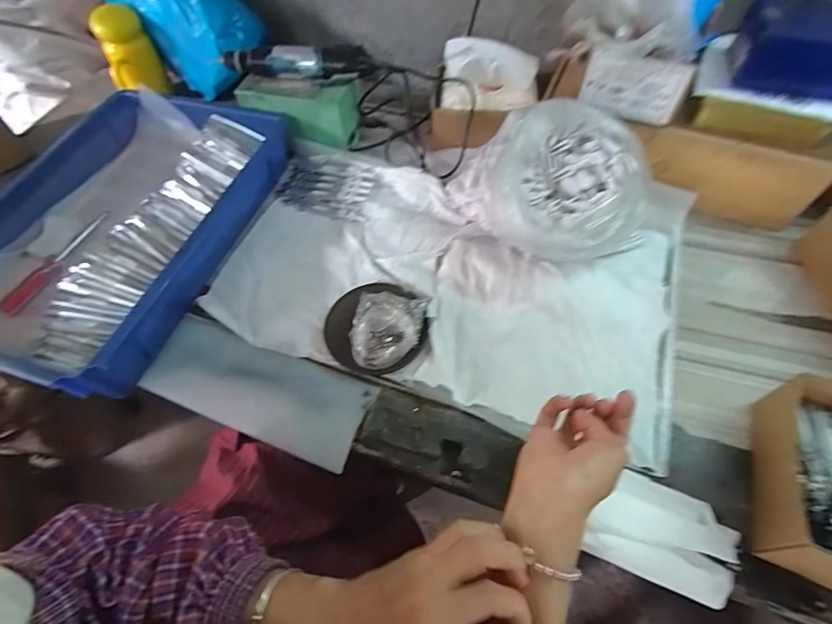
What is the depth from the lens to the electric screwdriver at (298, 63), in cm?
58.5
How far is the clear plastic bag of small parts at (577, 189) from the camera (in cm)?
49.0
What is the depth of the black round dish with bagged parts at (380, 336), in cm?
46.8
